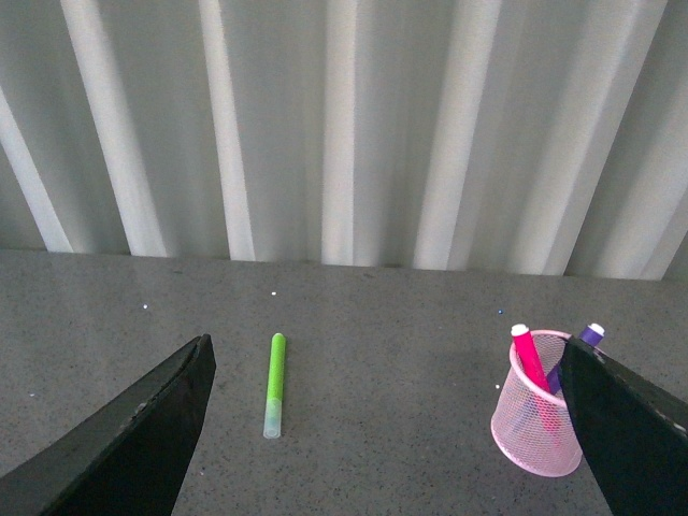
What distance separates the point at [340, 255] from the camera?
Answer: 0.666 m
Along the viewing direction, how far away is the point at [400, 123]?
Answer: 0.573 m
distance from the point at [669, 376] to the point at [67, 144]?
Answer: 0.835 m
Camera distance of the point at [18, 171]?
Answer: 0.595 m
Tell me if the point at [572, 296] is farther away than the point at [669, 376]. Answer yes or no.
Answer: yes
